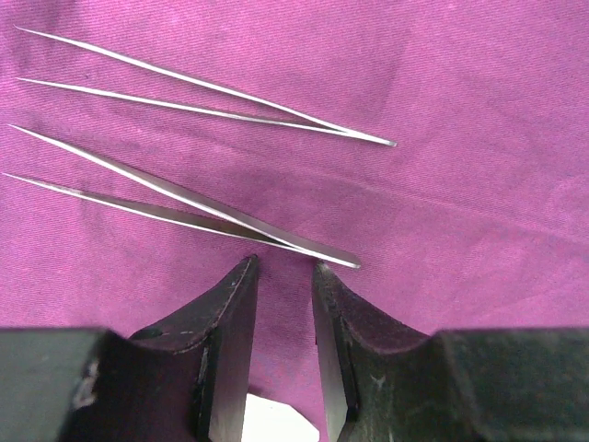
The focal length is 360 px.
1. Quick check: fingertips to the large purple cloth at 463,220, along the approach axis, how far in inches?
0.6 in
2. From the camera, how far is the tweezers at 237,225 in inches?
5.4 in
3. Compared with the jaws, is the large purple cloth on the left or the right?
right
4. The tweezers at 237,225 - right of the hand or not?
nope
